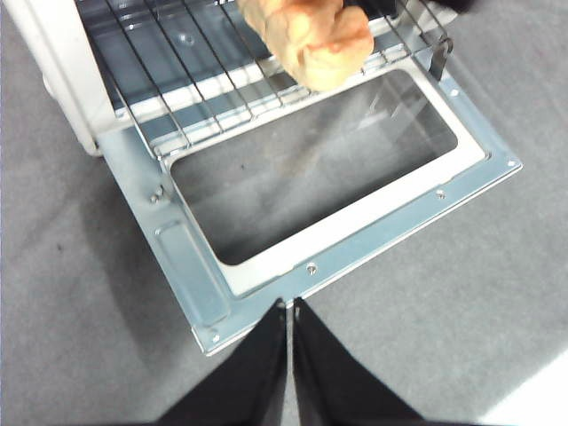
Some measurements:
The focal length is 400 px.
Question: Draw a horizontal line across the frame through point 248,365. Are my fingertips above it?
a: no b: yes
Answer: b: yes

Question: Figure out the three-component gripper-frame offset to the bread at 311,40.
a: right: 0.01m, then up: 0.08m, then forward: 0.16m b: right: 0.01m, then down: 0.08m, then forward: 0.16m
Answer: a: right: 0.01m, then up: 0.08m, then forward: 0.16m

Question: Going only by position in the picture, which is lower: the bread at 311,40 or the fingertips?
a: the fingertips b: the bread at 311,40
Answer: a: the fingertips

